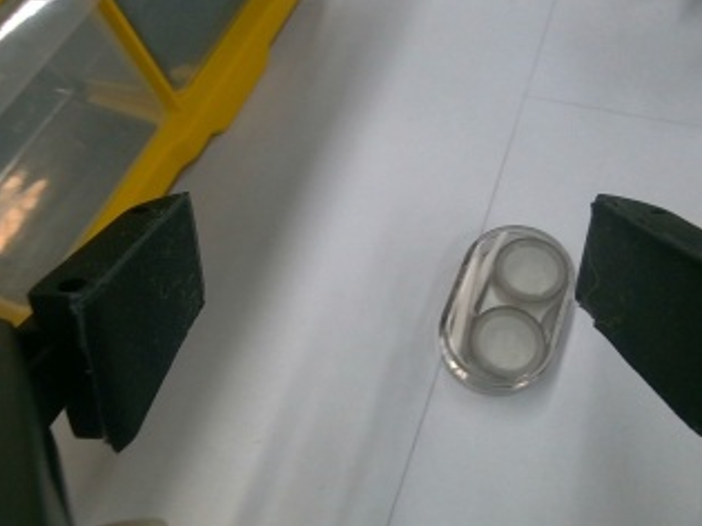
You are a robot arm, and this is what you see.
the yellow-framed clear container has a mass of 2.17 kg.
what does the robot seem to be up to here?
it looks like it's moving in to pick something up off the white surface.
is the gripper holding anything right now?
no, nothing
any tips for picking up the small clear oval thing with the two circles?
grip it gently by its sides
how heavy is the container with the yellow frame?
it has a mass of 2.17 kg.
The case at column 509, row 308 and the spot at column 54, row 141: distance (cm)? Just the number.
18.2
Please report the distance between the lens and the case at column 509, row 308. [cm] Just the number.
17.4
